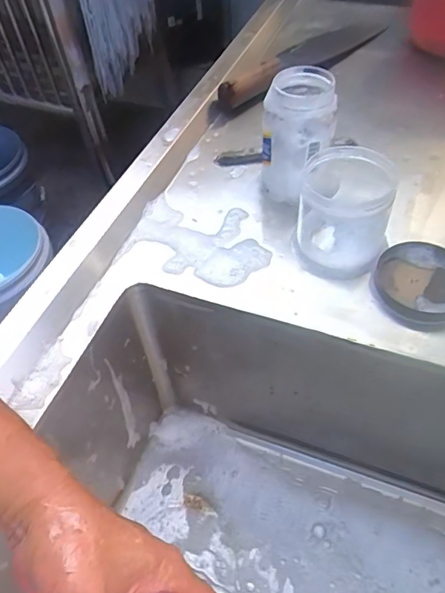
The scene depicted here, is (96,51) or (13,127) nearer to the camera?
(96,51)

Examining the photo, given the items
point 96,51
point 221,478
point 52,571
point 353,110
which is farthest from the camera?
point 96,51

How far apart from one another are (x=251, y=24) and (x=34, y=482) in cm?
79.9

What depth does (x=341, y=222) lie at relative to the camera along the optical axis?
478 millimetres

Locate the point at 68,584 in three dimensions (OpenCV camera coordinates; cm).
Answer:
(-8.1, 15.2, 24.9)

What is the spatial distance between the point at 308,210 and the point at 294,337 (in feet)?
0.477

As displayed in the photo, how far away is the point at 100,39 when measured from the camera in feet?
4.237

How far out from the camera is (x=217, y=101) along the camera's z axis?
0.654 meters

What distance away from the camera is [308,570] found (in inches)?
21.45

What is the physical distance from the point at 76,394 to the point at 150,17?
137.0 cm

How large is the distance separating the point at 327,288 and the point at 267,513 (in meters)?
0.308

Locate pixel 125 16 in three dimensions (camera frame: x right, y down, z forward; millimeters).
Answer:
(-287, -831, 1403)

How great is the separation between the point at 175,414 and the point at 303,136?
1.312ft

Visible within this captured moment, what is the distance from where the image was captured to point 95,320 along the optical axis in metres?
0.435

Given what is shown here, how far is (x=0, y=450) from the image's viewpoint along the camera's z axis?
28.9 cm

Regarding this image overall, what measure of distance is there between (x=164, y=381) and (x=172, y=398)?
0.155 ft

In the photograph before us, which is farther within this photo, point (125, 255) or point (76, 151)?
point (76, 151)

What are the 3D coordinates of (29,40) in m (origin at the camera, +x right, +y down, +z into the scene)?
(-0.566, -0.749, 1.385)

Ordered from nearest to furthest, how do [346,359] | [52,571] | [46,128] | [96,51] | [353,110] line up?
[52,571] → [346,359] → [353,110] → [96,51] → [46,128]

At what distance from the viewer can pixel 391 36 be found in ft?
2.532

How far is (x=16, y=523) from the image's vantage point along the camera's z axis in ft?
0.924

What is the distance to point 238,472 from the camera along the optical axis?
0.613 metres

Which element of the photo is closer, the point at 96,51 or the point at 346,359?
the point at 346,359
